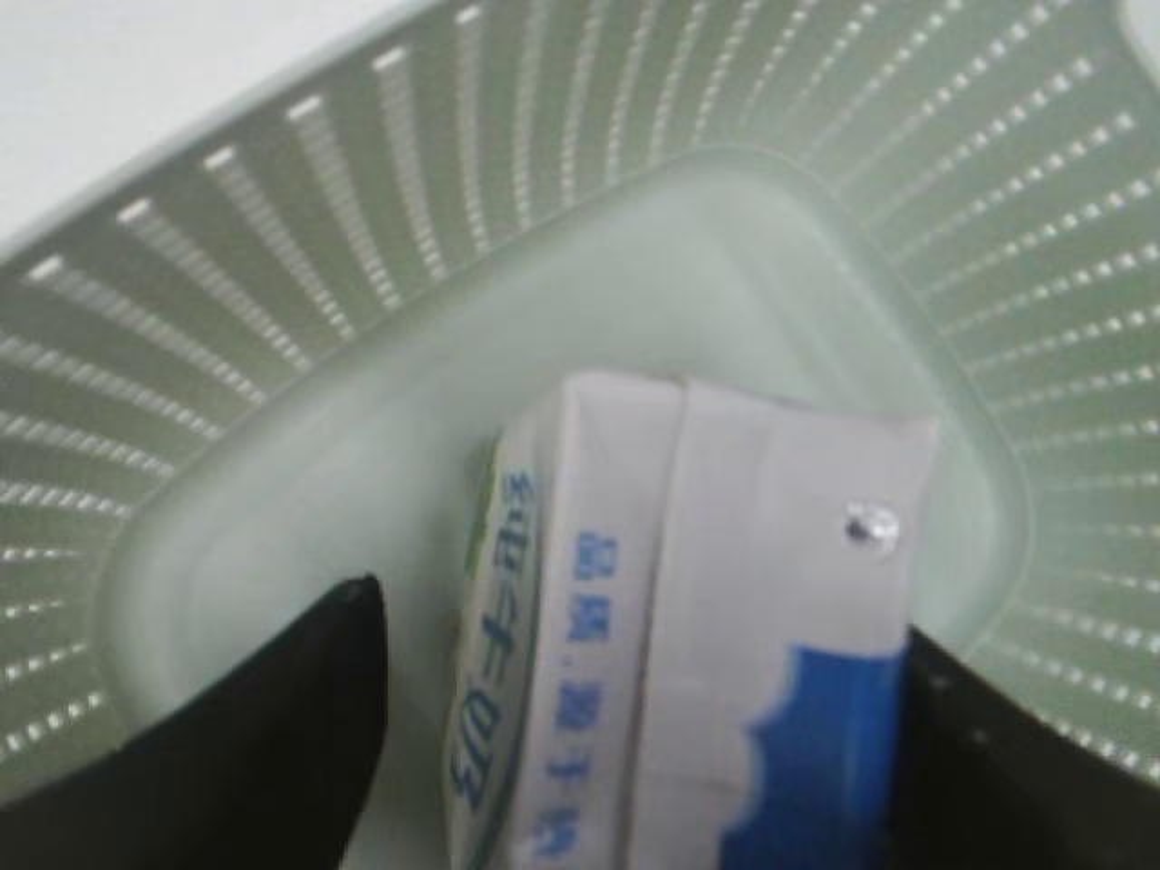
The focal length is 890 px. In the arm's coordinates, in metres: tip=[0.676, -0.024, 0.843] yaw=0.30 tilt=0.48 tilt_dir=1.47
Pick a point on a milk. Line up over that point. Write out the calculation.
Milk: at (689, 618)
Where the gripper would land: (601, 650)
Offset right in the image ≈ -0.002 m
Offset up in the image ≈ 0.011 m
Image right, in the arm's axes = (cos(yaw), sin(yaw)) = (cos(0.30), sin(0.30)) = (0.955, 0.296)
Image up, in the arm's axes = (-sin(yaw), cos(yaw)) = (-0.296, 0.955)
Move = offset right × image right + offset up × image up = -0.002 × (0.955, 0.296) + 0.011 × (-0.296, 0.955) = (-0.005, 0.010) m
Goal = tip + move = (0.676, -0.024) + (-0.005, 0.010) = (0.671, -0.014) m
Length of the move = √((-0.005)² + 0.010²) = 0.011 m
Lined up already (within 0.02 m)? 0.011 < 0.02, so yes
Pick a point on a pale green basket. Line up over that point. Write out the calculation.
Pale green basket: at (274, 327)
Where the gripper would land: (601, 650)
Offset right in the image ≈ -0.050 m
Offset up in the image ≈ 0.049 m
Image right, in the arm's axes = (cos(yaw), sin(yaw)) = (cos(0.30), sin(0.30)) = (0.955, 0.296)
Image up, in the arm's axes = (-sin(yaw), cos(yaw)) = (-0.296, 0.955)
Move = offset right × image right + offset up × image up = -0.050 × (0.955, 0.296) + 0.049 × (-0.296, 0.955) = (-0.062, 0.032) m
Goal = tip + move = (0.676, -0.024) + (-0.062, 0.032) = (0.614, 0.008) m
Length of the move = √((-0.062)² + 0.032²) = 0.070 m
Lined up already (within 0.02 m)? 0.070 ≥ 0.02, so no
